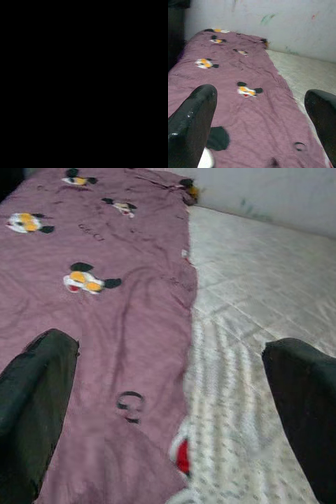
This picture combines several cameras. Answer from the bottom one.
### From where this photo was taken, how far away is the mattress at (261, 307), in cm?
~77.2 cm

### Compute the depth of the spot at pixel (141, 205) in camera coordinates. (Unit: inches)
~40.8 in

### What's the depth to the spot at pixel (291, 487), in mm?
~431 mm

